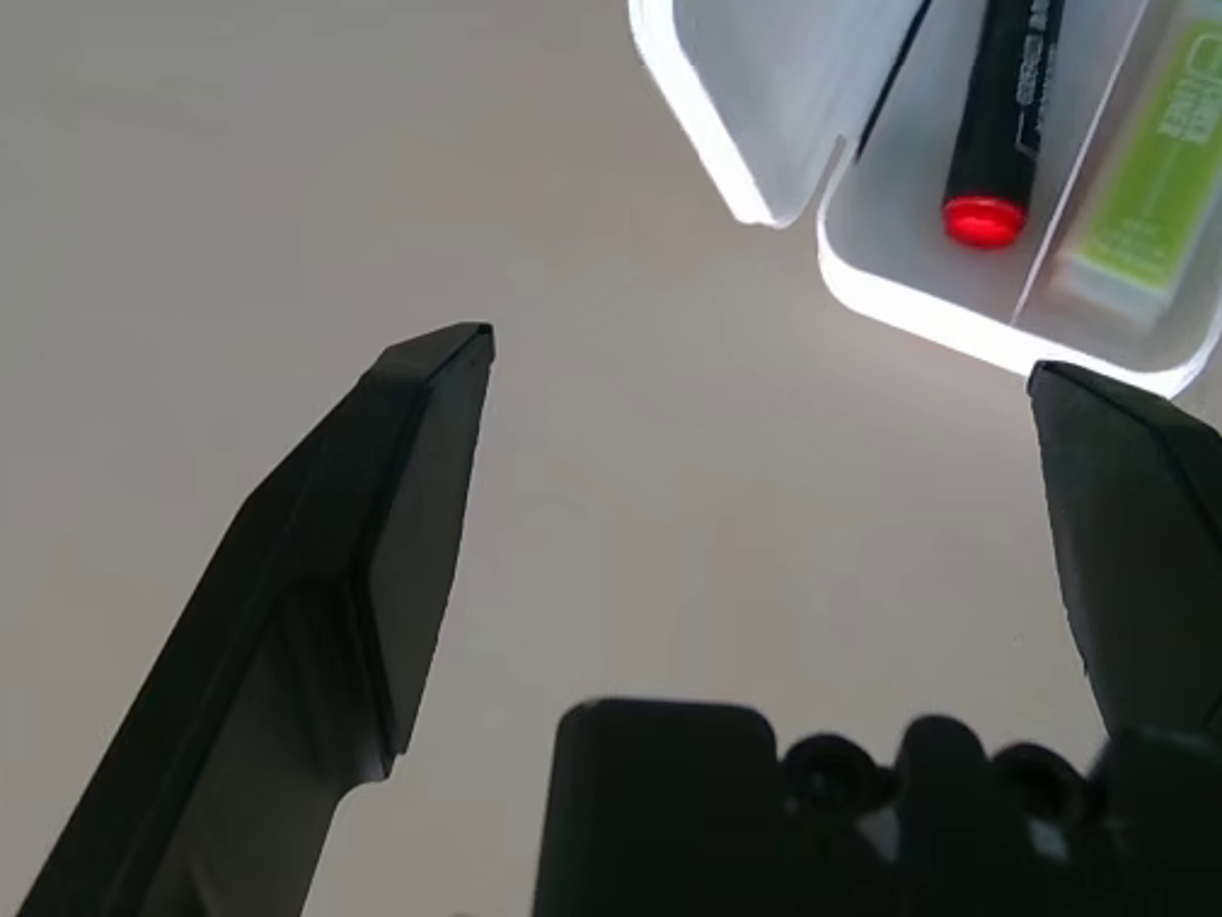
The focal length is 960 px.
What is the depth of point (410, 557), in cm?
8.8
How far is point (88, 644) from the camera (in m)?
0.231
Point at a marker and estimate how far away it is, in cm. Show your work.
Location: (986, 202)
Edges: (988, 10), (1061, 24)
Apparent size = sqrt((1061 - 988)**2 + (24 - 10)**2) = 74 px
Physical size ~ 1.6 cm
Depth = focal length * physical size / apparent size = 960 * 1.6 / 74 = 20.8 cm
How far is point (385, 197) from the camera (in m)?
0.254
